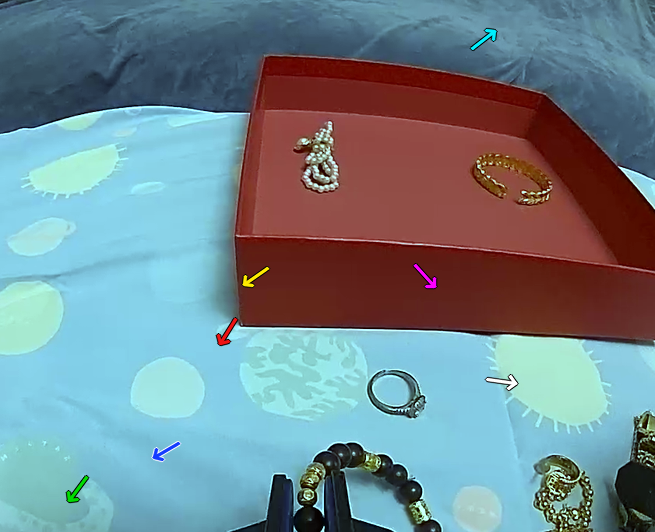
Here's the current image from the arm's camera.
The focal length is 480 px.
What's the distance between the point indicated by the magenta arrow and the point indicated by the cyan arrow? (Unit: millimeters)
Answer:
847 millimetres.
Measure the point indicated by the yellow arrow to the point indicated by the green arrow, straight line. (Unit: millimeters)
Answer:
105 millimetres.
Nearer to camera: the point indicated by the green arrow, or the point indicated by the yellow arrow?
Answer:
The point indicated by the green arrow.
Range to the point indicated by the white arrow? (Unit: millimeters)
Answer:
199 millimetres.
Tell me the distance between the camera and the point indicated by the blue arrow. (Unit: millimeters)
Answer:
152 millimetres.
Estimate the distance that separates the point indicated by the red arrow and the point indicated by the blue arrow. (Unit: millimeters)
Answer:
57 millimetres.
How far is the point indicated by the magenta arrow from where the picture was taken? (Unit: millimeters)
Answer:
195 millimetres.
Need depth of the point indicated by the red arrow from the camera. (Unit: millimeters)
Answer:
195 millimetres.
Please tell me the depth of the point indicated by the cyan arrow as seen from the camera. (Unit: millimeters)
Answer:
831 millimetres.
